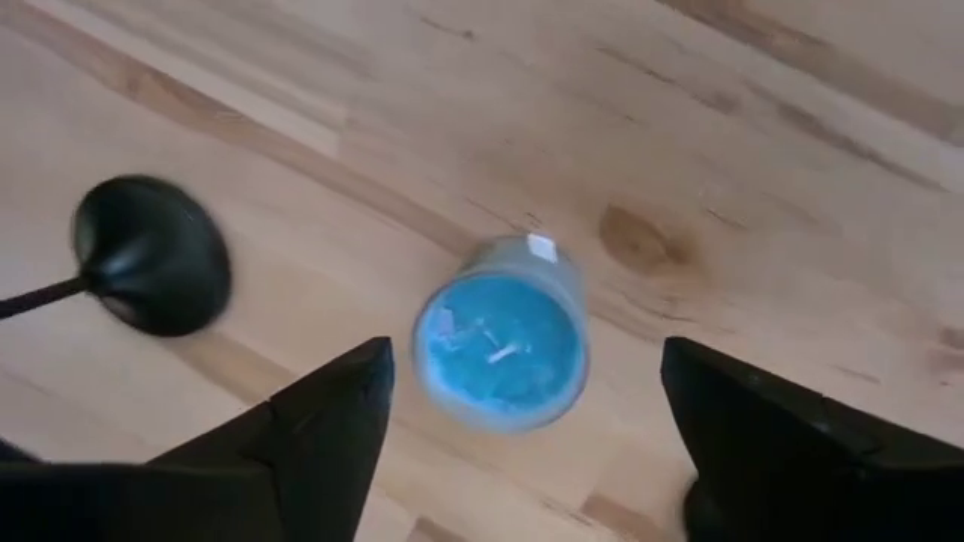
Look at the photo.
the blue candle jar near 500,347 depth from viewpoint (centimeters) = 14.6
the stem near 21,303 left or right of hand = left
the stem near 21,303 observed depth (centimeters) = 16.5
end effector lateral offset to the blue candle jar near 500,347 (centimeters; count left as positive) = +0.8
